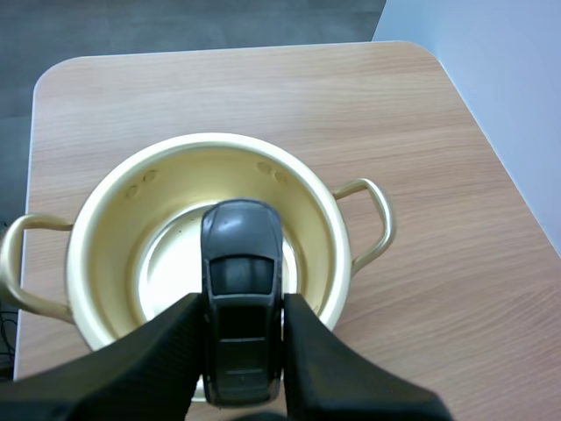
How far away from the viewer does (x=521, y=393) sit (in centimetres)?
25.6

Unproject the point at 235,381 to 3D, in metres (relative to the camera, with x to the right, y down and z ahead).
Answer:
(-0.015, 0.054, 0.109)

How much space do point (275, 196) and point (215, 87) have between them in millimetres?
162

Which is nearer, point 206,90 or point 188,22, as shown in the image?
point 206,90

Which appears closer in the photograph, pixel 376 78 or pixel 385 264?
pixel 385 264

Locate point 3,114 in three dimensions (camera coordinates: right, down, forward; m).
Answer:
(-0.942, -0.335, 1.134)

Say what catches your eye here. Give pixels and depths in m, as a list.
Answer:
- dark grey toy car (240,297): 0.102 m
- pot (113,218): 0.217 m

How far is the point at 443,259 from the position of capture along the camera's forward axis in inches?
11.72

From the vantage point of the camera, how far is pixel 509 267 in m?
0.303

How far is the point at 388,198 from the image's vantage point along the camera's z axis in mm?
308

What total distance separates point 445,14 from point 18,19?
5.316 feet

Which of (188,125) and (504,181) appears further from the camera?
(504,181)

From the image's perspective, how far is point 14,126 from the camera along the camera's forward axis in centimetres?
112.2

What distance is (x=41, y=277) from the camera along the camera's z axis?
24.4 centimetres

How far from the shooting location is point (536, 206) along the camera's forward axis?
33.0cm

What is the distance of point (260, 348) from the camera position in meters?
0.106

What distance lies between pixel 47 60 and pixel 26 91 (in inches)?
6.19

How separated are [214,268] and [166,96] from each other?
0.283 m
